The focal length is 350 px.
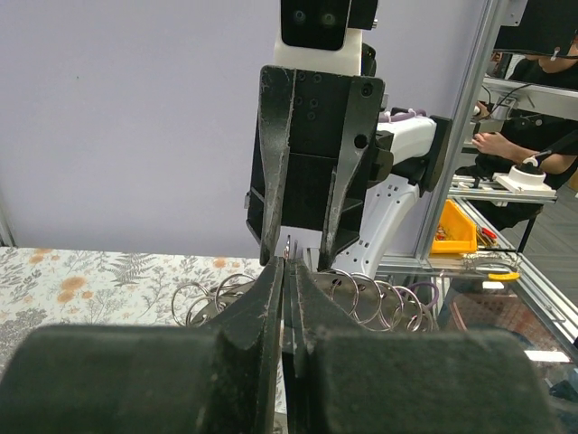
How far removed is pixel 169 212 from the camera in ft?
2.724

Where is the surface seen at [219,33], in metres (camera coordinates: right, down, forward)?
(-0.134, -0.353, 0.652)

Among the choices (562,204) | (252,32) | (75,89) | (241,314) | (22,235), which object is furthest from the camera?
(562,204)

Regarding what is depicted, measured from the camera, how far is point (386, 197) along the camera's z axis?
0.554 meters

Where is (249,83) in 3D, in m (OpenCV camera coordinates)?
(-0.083, -0.274, 0.695)

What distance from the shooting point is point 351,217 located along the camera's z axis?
0.754 ft

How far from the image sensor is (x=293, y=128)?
0.730 ft

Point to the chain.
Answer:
(209, 297)

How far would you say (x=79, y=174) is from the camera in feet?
2.573

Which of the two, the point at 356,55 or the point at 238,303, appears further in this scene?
the point at 356,55

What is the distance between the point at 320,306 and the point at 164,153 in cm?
74.9

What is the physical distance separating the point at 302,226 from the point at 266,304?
0.152 m

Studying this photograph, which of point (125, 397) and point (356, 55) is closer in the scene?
point (125, 397)

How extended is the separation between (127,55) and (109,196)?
31.6 centimetres

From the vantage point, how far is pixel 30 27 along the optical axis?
0.644 metres

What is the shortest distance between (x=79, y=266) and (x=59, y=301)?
4.52 inches

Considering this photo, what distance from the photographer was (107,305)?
0.672 meters

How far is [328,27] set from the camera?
207mm
